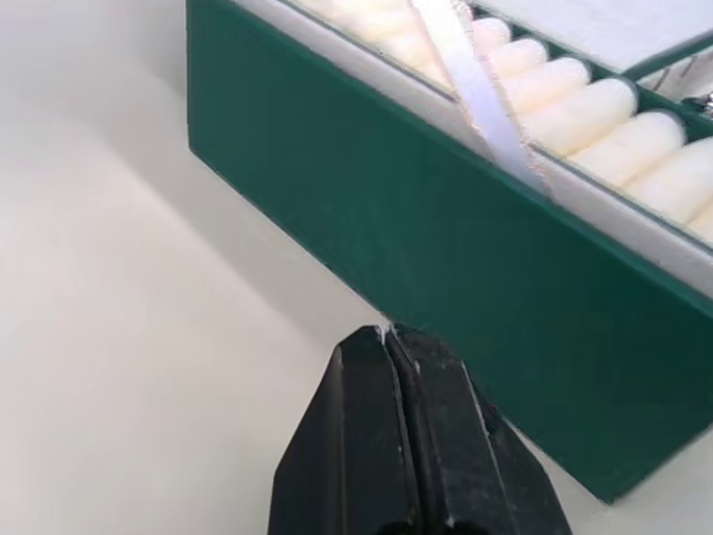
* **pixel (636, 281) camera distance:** 11.1 cm
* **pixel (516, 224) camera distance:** 12.2 cm
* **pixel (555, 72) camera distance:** 15.7 cm
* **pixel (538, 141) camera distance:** 13.1 cm
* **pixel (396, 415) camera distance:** 6.7 cm
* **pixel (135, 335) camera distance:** 14.0 cm
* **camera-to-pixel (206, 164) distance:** 19.4 cm
